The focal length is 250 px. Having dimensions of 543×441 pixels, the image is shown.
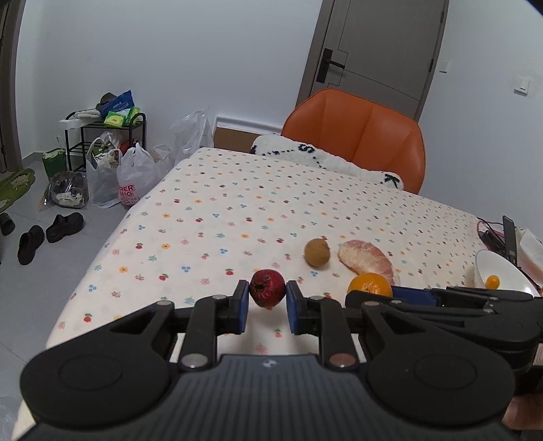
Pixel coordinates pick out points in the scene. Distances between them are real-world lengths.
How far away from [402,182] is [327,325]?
0.718 m

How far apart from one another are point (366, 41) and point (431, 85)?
1.859ft

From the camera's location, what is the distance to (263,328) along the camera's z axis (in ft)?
0.578

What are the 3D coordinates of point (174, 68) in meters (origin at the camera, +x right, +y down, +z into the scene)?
(-0.622, -1.033, 1.324)

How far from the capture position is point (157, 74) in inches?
52.51

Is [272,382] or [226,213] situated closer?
[272,382]

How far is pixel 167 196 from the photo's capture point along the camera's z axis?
0.288 metres

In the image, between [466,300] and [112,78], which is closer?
[466,300]

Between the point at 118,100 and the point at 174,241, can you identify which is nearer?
the point at 174,241

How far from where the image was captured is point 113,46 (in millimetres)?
1163

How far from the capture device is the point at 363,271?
0.240m

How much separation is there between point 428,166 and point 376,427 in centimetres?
173.0

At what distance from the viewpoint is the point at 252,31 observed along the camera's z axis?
120.9 centimetres

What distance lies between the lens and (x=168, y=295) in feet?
0.587

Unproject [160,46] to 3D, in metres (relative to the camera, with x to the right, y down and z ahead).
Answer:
(-0.716, -1.180, 1.220)

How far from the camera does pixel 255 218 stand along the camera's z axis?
0.289 meters

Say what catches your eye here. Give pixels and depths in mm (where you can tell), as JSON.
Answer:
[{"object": "tablecloth", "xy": [238, 216], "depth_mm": 286}, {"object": "white bowl", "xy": [489, 262]}, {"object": "small red fruit", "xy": [268, 288], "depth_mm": 152}]

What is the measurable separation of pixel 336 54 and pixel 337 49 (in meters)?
0.038
